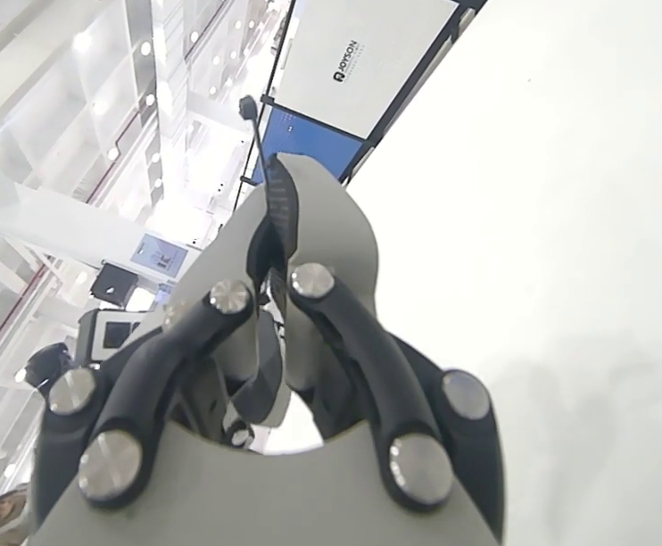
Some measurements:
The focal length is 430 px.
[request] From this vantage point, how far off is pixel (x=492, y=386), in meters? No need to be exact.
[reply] 0.25 meters
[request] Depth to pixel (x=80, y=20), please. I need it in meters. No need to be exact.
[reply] 5.03 meters
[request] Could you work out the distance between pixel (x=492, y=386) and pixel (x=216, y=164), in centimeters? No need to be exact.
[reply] 825 centimeters
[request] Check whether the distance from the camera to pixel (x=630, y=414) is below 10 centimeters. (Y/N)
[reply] N
